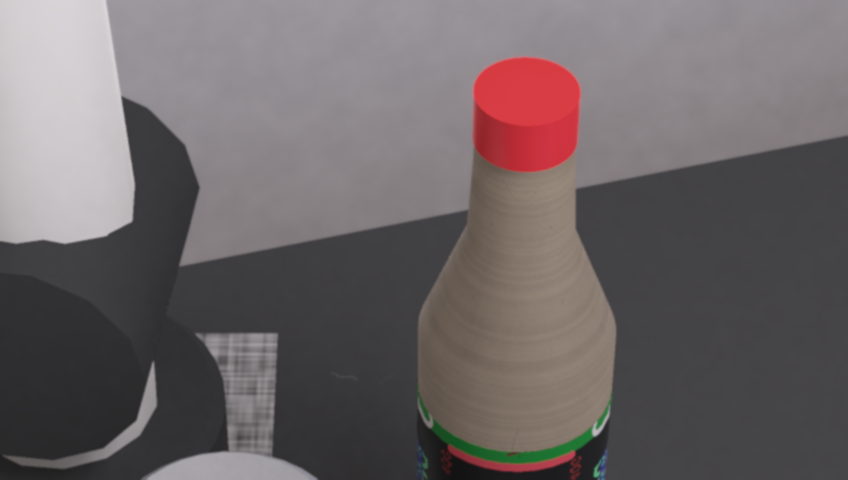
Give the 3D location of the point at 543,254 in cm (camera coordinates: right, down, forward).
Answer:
(3.4, 0.4, 75.9)

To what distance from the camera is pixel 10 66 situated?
77.7cm

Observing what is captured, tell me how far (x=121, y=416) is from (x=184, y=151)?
0.320 ft

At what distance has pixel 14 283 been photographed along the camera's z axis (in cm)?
81.6

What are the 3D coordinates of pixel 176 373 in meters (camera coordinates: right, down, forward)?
(-0.087, 0.047, 0.927)

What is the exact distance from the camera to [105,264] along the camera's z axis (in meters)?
0.831

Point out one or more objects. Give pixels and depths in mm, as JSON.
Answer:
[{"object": "bottle", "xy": [517, 301], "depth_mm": 765}]

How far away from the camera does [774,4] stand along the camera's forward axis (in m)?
1.459

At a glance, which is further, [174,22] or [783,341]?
[174,22]

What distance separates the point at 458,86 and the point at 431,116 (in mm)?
23

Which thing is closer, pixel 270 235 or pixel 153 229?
pixel 153 229

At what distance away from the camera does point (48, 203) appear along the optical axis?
0.815 meters

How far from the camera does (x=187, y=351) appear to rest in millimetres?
935

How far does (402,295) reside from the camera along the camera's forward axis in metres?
1.008

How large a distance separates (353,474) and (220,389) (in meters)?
0.058

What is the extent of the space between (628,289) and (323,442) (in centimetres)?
14.0

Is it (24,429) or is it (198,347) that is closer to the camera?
(24,429)

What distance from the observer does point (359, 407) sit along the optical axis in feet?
3.164
